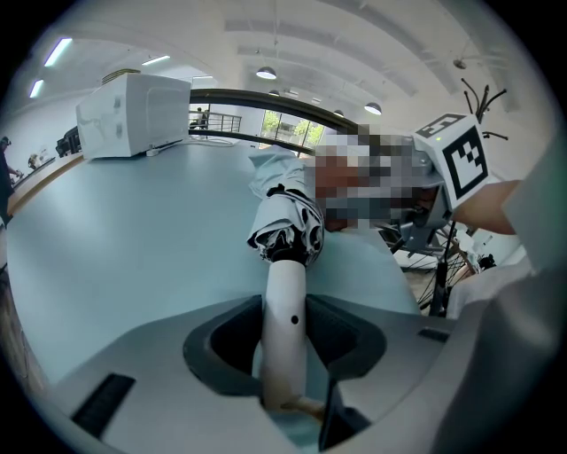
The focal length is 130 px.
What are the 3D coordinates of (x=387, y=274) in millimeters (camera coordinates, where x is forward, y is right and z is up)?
(170, 161, -70)

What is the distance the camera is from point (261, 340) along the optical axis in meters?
0.077

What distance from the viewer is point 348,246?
19.6 cm

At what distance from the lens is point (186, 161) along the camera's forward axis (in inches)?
11.69

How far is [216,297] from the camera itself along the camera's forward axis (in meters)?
0.100

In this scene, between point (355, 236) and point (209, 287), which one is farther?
point (355, 236)

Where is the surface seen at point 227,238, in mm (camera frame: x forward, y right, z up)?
(150, -66, -12)

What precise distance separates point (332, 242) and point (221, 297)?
0.163m

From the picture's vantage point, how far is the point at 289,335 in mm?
73

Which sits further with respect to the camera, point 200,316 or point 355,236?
point 355,236

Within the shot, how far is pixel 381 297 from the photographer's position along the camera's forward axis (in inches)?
5.37

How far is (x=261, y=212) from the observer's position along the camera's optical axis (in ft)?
0.394

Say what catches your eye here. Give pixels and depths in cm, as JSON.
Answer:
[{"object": "bunched canopy", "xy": [288, 208], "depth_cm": 11.2}]

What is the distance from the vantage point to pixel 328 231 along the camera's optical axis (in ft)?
0.692

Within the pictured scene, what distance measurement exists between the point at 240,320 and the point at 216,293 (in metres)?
0.050

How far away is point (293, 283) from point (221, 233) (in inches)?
4.21

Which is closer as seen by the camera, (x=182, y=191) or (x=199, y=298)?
(x=199, y=298)

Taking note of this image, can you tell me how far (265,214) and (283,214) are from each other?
0.017 meters
